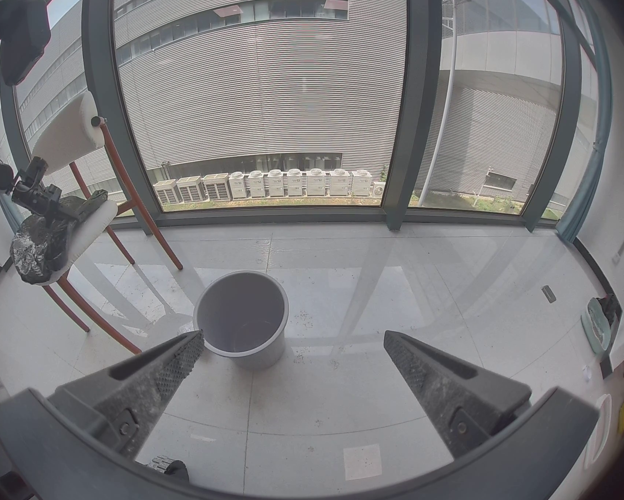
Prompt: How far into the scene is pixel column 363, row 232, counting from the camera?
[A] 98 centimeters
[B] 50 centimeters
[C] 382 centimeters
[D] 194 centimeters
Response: A

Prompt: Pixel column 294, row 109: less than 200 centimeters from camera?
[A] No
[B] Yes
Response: B

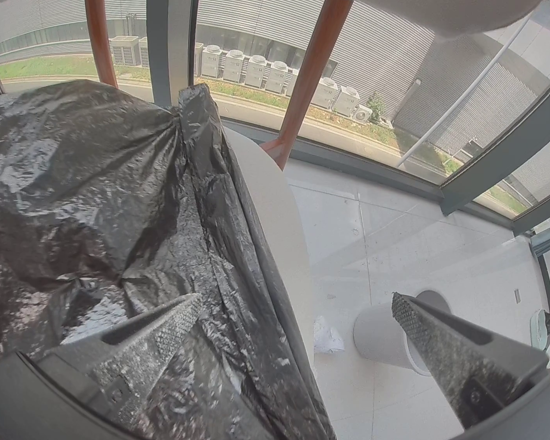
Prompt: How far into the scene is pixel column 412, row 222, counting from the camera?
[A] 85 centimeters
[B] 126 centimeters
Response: A

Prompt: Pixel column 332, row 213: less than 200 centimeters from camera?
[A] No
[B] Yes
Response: B

